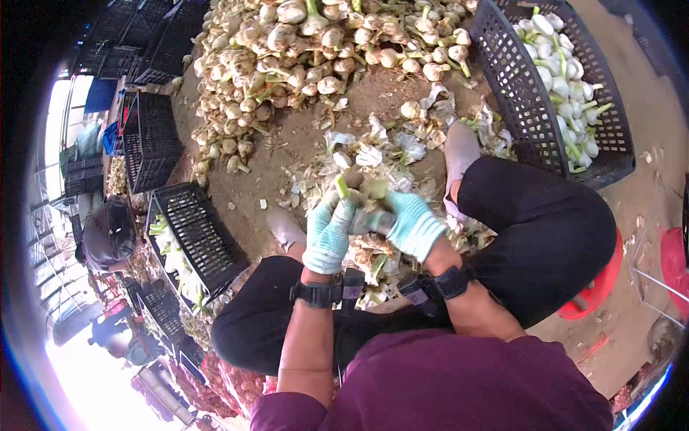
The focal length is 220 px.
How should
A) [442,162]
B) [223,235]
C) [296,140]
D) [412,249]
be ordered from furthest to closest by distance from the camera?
[223,235]
[296,140]
[442,162]
[412,249]

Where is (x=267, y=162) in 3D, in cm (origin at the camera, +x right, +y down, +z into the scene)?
(-30.4, -18.6, 62.5)

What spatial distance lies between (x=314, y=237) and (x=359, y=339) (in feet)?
1.012

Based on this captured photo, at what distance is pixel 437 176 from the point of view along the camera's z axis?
538 millimetres

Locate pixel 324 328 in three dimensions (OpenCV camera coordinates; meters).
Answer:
(-0.057, 0.150, 0.284)

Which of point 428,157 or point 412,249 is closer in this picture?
point 412,249

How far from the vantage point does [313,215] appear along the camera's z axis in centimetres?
27.5

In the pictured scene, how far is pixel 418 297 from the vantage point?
0.277m

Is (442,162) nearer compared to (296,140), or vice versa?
(442,162)

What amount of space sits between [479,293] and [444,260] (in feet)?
0.221

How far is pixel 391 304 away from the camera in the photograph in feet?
1.471

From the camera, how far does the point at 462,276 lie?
0.248 metres

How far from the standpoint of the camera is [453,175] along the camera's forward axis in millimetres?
467

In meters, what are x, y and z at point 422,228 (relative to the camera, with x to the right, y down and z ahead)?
(0.069, 0.007, 0.259)

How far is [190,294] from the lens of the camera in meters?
0.583

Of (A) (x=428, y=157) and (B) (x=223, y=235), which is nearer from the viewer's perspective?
(A) (x=428, y=157)

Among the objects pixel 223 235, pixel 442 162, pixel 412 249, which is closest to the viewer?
pixel 412 249

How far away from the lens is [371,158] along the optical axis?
1.669 ft

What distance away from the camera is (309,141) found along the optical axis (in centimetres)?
57.6

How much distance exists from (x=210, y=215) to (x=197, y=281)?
10.75 inches

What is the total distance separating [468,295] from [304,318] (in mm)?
218

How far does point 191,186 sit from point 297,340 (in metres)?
0.813

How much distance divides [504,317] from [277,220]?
1.978 ft
